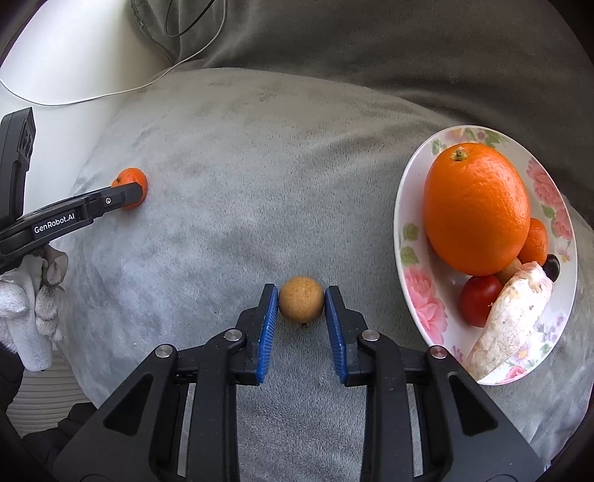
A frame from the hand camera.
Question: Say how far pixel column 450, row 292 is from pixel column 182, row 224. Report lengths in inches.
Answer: 7.7

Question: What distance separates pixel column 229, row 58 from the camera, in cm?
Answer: 23.0

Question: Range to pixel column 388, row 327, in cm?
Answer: 12.1

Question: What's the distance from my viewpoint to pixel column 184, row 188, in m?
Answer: 0.177

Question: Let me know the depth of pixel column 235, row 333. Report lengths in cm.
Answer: 7.7

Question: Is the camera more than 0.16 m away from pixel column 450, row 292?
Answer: No

